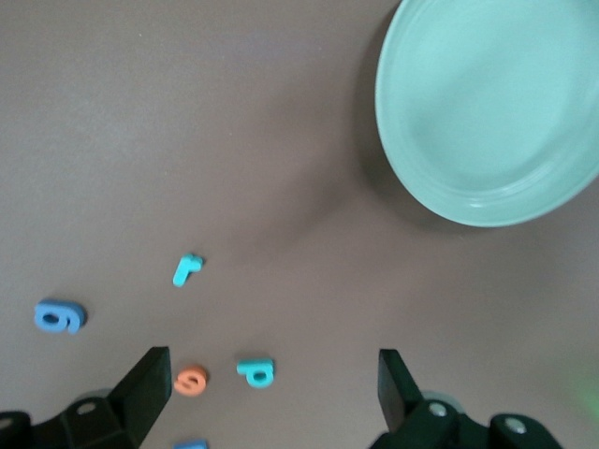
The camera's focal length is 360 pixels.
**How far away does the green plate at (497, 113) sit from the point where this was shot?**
about 10.7 in

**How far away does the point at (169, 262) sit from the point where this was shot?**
about 11.3 in

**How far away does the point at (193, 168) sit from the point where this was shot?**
about 10.4 in

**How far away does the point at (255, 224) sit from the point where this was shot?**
about 11.2 in

